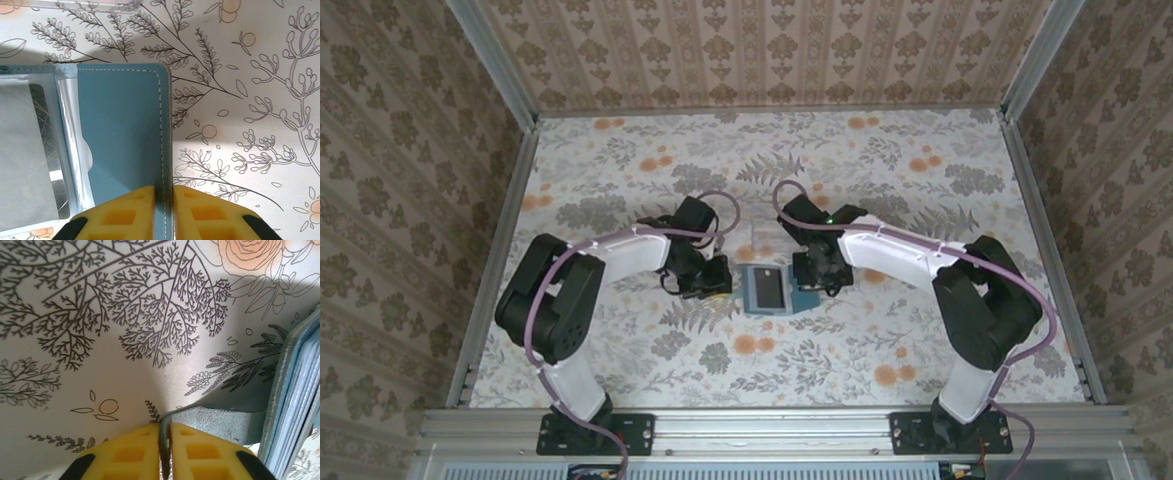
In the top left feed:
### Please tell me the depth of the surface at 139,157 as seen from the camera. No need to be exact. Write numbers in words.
ten centimetres

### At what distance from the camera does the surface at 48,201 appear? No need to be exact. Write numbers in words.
thirteen centimetres

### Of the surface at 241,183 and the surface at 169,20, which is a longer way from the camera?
the surface at 241,183

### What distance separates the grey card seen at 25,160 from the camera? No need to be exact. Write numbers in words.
twelve centimetres

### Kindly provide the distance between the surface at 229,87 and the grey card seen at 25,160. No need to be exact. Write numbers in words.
thirteen centimetres

